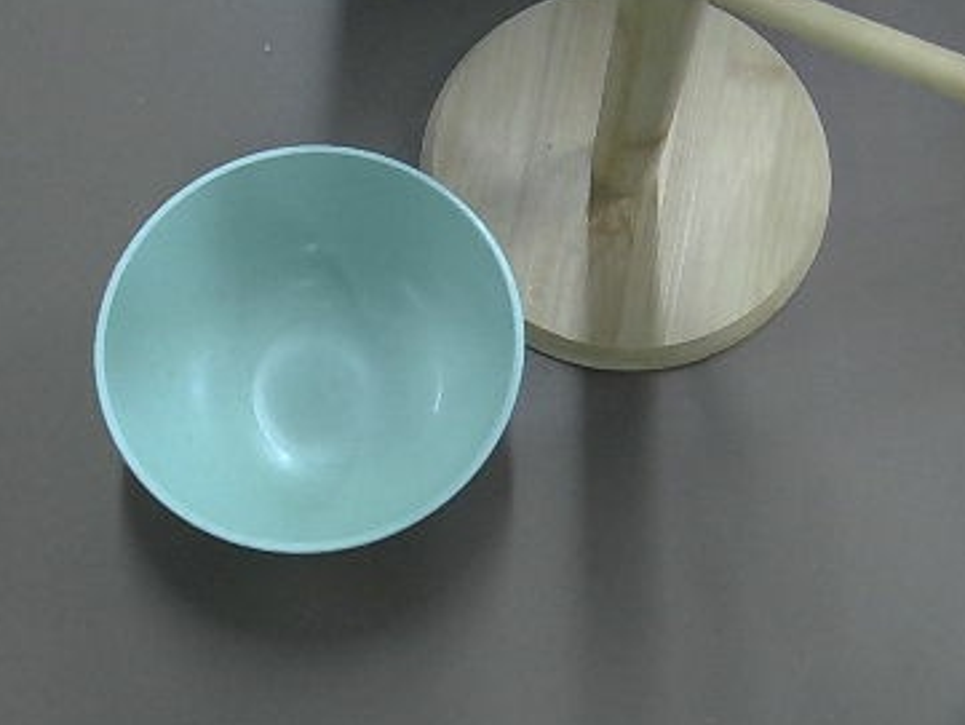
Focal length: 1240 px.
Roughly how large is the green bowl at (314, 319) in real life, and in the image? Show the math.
Actual span ≈ 13.4 cm
Edge pixels: (94, 350), (522, 350)
Span in the image = 522 - 94 = 428 px
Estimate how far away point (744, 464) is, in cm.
43.7
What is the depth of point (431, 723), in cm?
41.3
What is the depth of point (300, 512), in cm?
40.9
